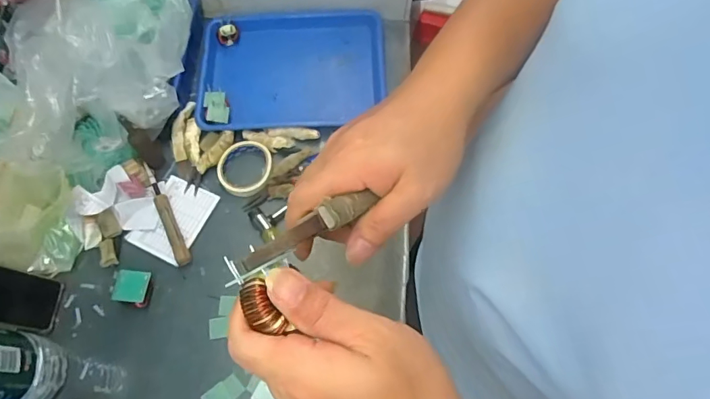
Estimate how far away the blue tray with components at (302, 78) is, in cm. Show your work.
Edge pixels: (197, 72), (385, 72)
Actual span ≈ 34.4 cm
Apparent span = 385 - 197 = 188 px
Focal length ≈ 470 px
Depth = focal length × actual span / apparent span = 470 × 34.4 / 188 = 86.0 cm
